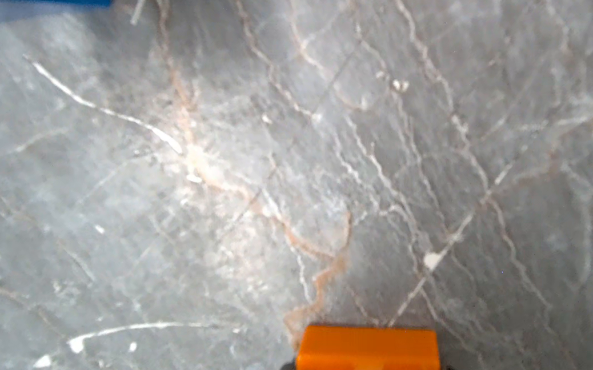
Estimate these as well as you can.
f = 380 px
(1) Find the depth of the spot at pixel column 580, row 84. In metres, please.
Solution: Close to 0.062m.
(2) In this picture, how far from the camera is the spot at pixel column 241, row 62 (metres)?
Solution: Roughly 0.077m from the viewpoint.
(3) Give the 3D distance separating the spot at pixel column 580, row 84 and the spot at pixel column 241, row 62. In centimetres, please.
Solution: It comes to 6.4cm.
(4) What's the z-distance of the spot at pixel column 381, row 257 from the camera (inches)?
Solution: Approximately 3.3in.
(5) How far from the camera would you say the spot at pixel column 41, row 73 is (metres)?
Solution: The depth is 0.087m.
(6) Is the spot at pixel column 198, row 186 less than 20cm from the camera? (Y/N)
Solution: Y.
